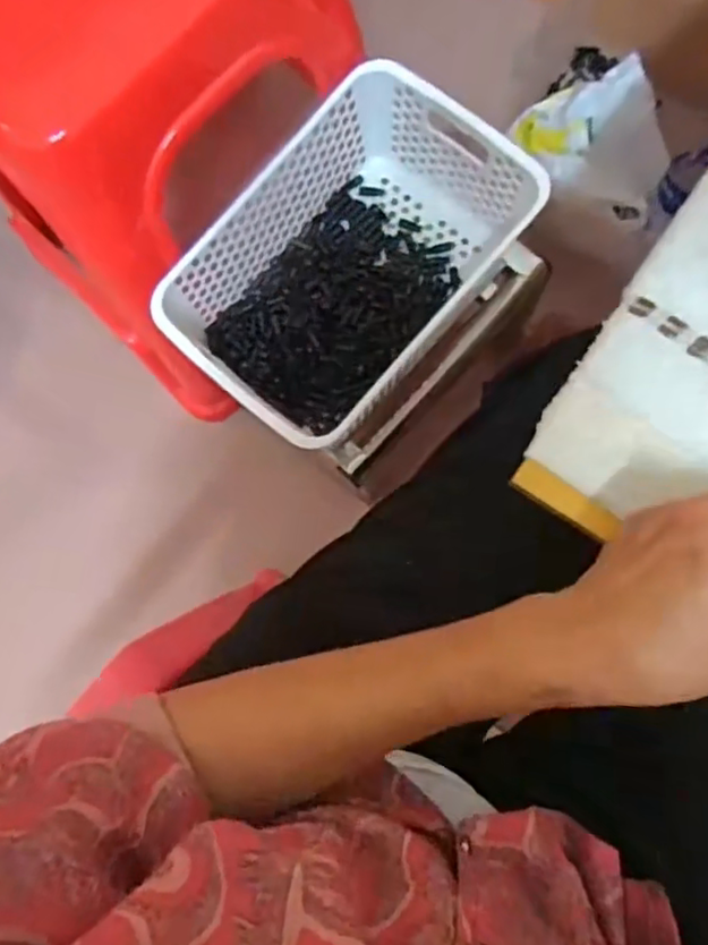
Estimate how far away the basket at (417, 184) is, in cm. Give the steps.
Opposite edges: (477, 115), (225, 391)
Real size ≈ 34.5 cm
Size in the image = √((477 − 225)² + (391 − 115)²) = 374 px
Focal length ≈ 690 px
Depth = focal length × real size ÷ size in the image = 690 × 34.5 ÷ 374 = 63.6 cm
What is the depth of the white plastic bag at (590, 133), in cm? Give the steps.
Opposite edges: (525, 109), (646, 212)
Real size ≈ 19.1 cm
Size in the image = √((646 − 525)² + (212 − 109)²) = 159 px
Depth = focal length × real size ÷ size in the image = 690 × 19.1 ÷ 159 = 82.9 cm
